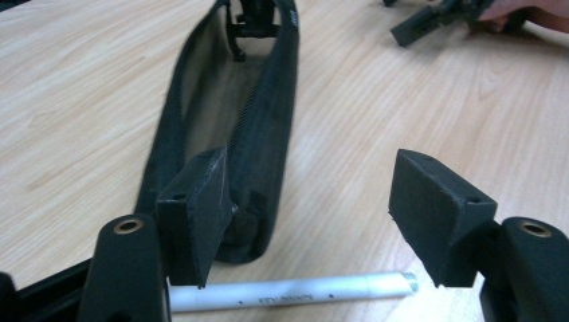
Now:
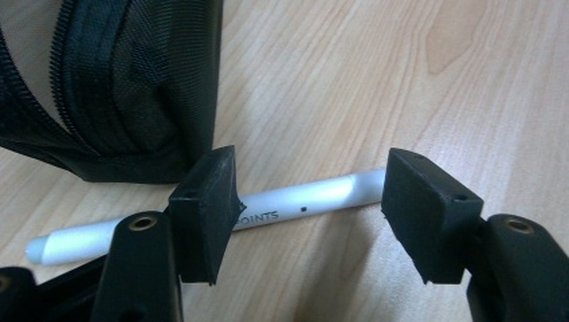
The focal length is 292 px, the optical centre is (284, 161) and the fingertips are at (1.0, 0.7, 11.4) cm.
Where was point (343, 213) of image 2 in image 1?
[358, 303]
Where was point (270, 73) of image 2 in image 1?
[313, 187]
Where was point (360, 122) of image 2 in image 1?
[375, 233]
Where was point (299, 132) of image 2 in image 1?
[330, 235]
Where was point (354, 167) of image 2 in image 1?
[368, 268]
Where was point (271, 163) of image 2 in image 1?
[308, 256]
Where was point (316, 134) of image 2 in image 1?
[342, 238]
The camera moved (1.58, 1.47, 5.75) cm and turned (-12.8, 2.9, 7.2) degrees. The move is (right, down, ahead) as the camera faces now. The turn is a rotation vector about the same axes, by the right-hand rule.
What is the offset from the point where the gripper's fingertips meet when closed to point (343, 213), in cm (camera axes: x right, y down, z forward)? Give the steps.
Same point in image 1: (358, 303)
Lens distortion: small
Without the rotation = (358, 303) rotated by (12.8, -2.9, -7.2) degrees = (349, 220)
Parallax in y = 220 − 213 = 7 px, too small to triangulate
Depth by eye ≈ 11.9 cm
Right of the camera = (x − centre x) × depth / focal length = (343 − 284) × 11.9 / 292 = 2.4 cm
Down from the camera = (y − centre y) × depth / focal length = (213 − 161) × 11.9 / 292 = 2.1 cm
Offset = (right, down, depth) − fingertips = (2.4, 2.1, 11.9) − (1.0, 0.7, 11.4) = (1.4, 1.4, 0.5) cm
Between the fingers? maybe
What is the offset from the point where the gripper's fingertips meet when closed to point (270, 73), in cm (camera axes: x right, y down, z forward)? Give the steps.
Same point in image 1: (313, 187)
Lens distortion: small
Without the rotation = (313, 187) rotated by (12.8, -2.9, -7.2) degrees = (297, 119)
Parallax in y = 119 − 73 = 46 px
Pixels from centre = 119 − 161 = -42 px
Depth = (focal length × move down − pixels from centre × move ahead) / parallax = (292 × 1.47 − (-42) × 5.75) / 46 = (429.24 − (-241.5)) / 46 = 670.74 / 46 = 14.6 cm
Right of the camera = (x − centre x) × depth / focal length = (270 − 284) × 14.6 / 292 = -0.7 cm
Down from the camera = (y − centre y) × depth / focal length = (73 − 161) × 14.6 / 292 = -4.4 cm
Offset = (right, down, depth) − fingertips = (-0.7, -4.4, 14.6) − (1.0, 0.7, 11.4) = (-1.7, -5.1, 3.2) cm
Between the fingers? no
